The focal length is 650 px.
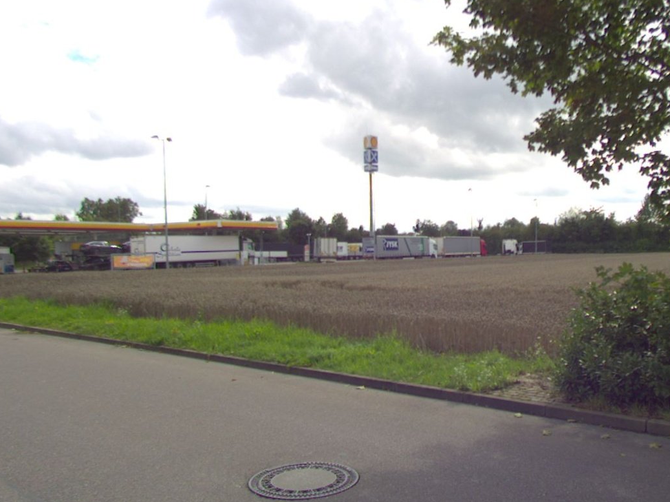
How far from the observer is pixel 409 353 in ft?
29.5

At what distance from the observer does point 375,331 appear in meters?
11.0

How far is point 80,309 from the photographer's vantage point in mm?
16676

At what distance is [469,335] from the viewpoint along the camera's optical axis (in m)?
9.72

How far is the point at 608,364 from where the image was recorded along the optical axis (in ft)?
19.6

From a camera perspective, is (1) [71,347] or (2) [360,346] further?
(1) [71,347]

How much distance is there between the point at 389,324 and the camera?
1071 cm

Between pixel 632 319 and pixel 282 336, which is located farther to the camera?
pixel 282 336

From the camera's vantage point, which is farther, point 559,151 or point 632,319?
point 559,151

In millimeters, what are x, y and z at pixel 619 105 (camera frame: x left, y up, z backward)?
(-2849, 1416, -6184)

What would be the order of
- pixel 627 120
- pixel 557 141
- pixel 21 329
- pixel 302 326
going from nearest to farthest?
pixel 627 120 → pixel 557 141 → pixel 302 326 → pixel 21 329

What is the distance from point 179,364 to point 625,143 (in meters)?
7.00

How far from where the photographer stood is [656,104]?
7.29 metres

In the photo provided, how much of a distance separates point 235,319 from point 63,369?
12.1ft

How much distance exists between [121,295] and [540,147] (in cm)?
1304

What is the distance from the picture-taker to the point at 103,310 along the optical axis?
16550 millimetres

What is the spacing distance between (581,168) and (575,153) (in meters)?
0.49

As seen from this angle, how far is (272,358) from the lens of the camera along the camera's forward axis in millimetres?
9632

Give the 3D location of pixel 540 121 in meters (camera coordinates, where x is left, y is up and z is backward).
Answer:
(-2.42, 1.49, -7.38)

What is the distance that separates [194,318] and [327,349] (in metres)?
5.30

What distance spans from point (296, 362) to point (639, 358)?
4.80 m

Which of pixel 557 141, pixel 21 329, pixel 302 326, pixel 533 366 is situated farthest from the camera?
pixel 21 329

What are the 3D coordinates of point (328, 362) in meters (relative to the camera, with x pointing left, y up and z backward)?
(0.06, -1.48, -8.81)
